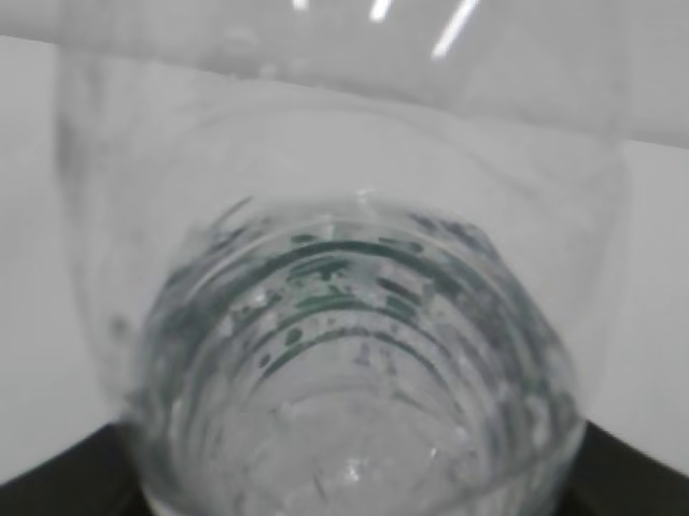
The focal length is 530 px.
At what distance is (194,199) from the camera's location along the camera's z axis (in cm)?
32.6

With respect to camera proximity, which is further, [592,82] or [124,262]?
[592,82]

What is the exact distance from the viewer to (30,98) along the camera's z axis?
0.427 metres

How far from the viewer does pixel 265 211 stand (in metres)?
0.317

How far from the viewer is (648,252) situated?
0.968 ft

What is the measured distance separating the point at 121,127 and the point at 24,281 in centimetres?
16.4

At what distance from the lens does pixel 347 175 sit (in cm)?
35.5

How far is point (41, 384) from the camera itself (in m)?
0.215

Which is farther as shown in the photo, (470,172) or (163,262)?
(470,172)

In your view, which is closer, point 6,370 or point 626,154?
point 6,370

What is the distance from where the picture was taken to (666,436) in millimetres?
204

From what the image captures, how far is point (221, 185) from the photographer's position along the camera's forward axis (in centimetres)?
33.8

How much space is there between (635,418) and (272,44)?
381 mm

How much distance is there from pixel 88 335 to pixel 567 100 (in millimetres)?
367

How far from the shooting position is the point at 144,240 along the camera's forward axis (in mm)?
292

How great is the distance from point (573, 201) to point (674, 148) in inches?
4.72

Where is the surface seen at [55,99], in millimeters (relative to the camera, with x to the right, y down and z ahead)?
(-232, -111, 424)

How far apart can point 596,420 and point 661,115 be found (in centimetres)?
28.3

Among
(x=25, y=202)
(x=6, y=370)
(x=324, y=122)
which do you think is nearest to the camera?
(x=6, y=370)

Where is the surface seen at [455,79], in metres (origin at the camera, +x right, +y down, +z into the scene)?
(0.088, -0.129, 0.428)

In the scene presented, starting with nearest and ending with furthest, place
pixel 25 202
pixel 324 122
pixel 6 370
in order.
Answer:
pixel 6 370 < pixel 25 202 < pixel 324 122

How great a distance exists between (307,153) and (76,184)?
0.489 ft

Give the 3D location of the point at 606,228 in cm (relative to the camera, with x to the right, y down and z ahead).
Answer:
(15.3, -0.6, 31.3)
